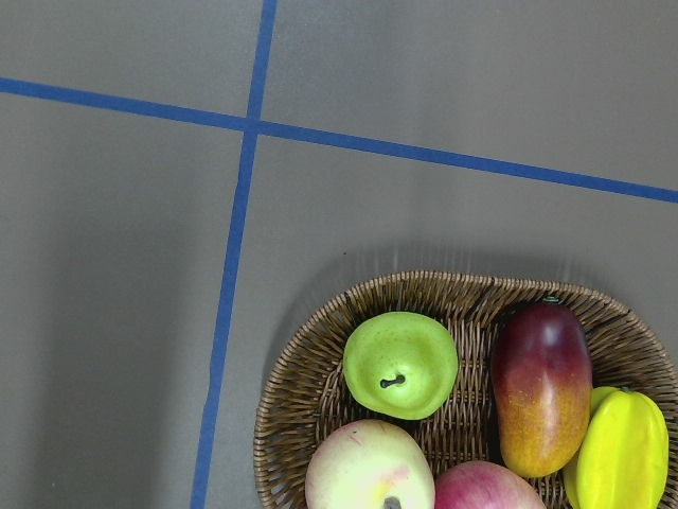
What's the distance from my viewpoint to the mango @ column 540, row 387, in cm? 32.3 cm, roughly.
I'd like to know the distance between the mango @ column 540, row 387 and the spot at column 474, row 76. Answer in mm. roughly 235 mm
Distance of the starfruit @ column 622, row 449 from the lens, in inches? I'd say 12.9 in.
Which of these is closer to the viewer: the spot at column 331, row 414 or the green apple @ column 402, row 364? The green apple @ column 402, row 364 sits closer.
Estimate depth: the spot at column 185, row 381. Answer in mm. Roughly 350 mm.
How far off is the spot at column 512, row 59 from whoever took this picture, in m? I'd say 0.384 m.
